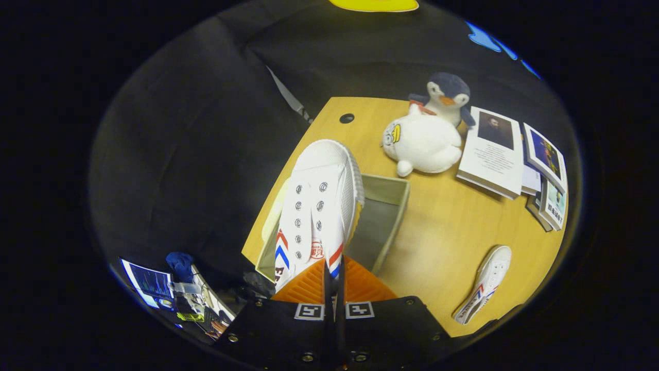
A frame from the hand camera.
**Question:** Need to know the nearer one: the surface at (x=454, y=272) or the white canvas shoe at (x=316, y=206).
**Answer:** the white canvas shoe at (x=316, y=206)

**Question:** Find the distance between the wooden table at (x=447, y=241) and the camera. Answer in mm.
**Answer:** 302 millimetres

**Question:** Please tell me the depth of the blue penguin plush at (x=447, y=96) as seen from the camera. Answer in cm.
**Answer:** 24.1 centimetres

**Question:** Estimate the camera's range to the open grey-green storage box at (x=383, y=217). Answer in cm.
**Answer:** 38.7 centimetres

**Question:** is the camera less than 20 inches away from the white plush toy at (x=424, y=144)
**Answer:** yes

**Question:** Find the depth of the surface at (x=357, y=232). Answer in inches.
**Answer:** 15.7 inches

